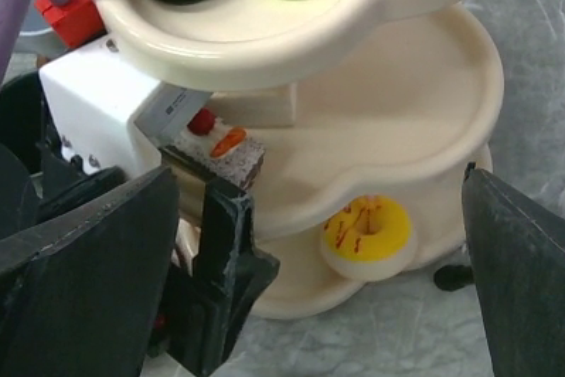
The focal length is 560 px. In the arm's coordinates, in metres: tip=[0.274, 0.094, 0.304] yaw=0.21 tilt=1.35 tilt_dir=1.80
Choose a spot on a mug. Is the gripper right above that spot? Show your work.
Mug: at (37, 38)
Where the gripper would land: (373, 316)
Gap right in the picture ≈ -0.249 m
Gap up in the picture ≈ 0.189 m
Picture right, in the arm's axes = (cos(yaw), sin(yaw)) = (cos(0.21), sin(0.21)) = (0.978, 0.208)
Picture up, in the arm's axes = (-sin(yaw), cos(yaw)) = (-0.208, 0.978)
Move = gap right × picture right + gap up × picture up = -0.249 × (0.978, 0.208) + 0.189 × (-0.208, 0.978) = (-0.283, 0.133) m
Target = tip + move = (0.274, 0.094) + (-0.283, 0.133) = (-0.009, 0.227) m
Distance to move = √((-0.283)² + 0.133²) = 0.313 m
Lined up (within 0.02 m)? 0.313 ≥ 0.02, so no
